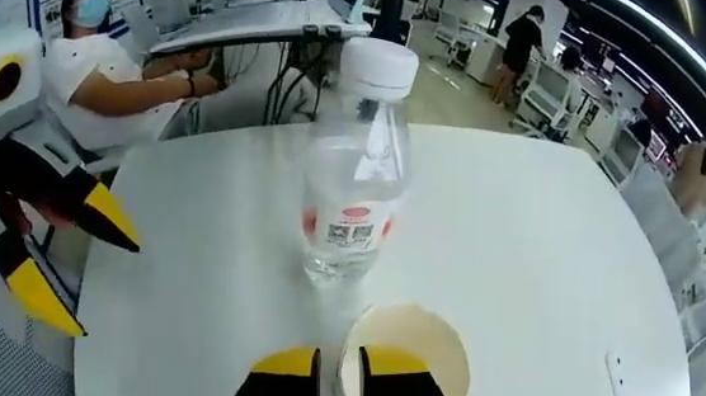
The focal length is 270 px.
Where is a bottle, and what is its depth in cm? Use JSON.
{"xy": [358, 155], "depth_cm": 11.2}
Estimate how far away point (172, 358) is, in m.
0.16
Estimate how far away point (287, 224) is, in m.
0.25
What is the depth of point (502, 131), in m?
2.14
